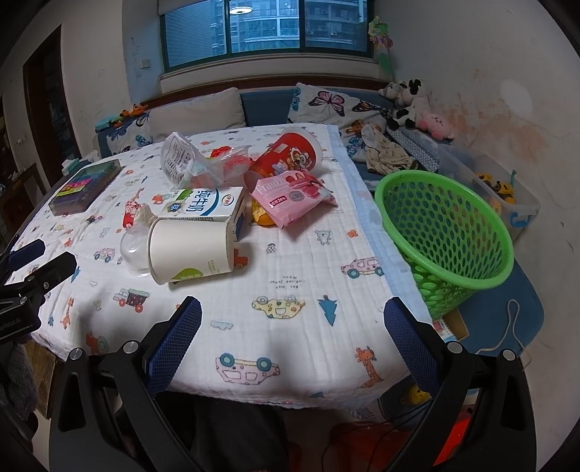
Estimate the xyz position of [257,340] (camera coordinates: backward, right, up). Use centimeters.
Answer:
(-18.4, -2.9, -9.3)

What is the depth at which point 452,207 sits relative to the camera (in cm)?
38.1

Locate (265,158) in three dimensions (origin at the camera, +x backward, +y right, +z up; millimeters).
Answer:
(-314, -35, 112)

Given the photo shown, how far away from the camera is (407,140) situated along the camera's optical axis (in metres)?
1.07

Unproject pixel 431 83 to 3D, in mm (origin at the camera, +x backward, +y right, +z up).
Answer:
(-948, 865, 932)

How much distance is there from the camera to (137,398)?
0.04 metres

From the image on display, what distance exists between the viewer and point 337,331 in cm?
18.8

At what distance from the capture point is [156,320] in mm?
195

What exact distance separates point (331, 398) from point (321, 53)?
2254mm

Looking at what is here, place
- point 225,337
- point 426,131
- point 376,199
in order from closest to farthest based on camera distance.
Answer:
point 225,337 < point 376,199 < point 426,131

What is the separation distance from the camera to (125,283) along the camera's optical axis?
0.23 m

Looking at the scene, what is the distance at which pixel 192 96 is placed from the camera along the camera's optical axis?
1356 mm

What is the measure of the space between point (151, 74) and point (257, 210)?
6.966ft

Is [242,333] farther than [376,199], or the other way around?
[376,199]

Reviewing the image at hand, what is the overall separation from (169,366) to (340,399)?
16.3cm

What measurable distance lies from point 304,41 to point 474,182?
6.344ft

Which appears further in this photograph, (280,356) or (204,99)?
(204,99)

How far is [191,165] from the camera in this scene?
256 millimetres

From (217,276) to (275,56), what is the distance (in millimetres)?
2056

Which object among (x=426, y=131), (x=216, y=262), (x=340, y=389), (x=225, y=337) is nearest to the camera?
(x=340, y=389)

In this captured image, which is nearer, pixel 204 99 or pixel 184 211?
pixel 184 211

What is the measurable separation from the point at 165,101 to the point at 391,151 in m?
1.65

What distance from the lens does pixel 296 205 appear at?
265 millimetres
